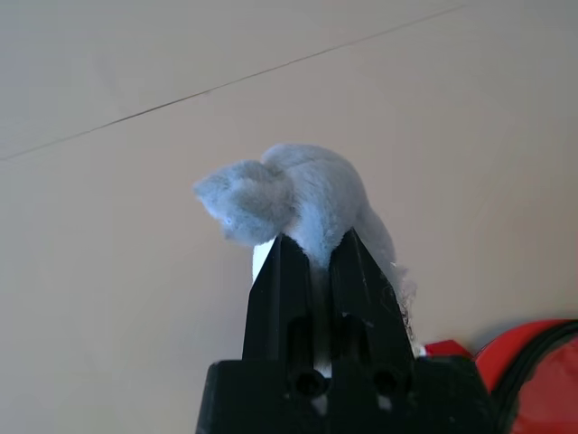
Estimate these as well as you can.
Depth estimate for the grey fluffy charm at (289, 193), please. Answer in m.
=> From the viewpoint of this photo, the grey fluffy charm at (289, 193) is 0.104 m away.
Which is the far one, point (440, 228) or point (209, 401)?
=> As for point (440, 228) and point (209, 401), the farther away is point (440, 228).
Between point (440, 228) and point (209, 401), what's the distance in m?
=> The vector from point (440, 228) to point (209, 401) has a length of 0.215 m.
Report the depth value at point (452, 197). Answer in m.
=> Looking through the camera, point (452, 197) is about 0.256 m away.
Quick one: depth of point (157, 375) in m?
=> The camera sees point (157, 375) at a depth of 0.181 m.
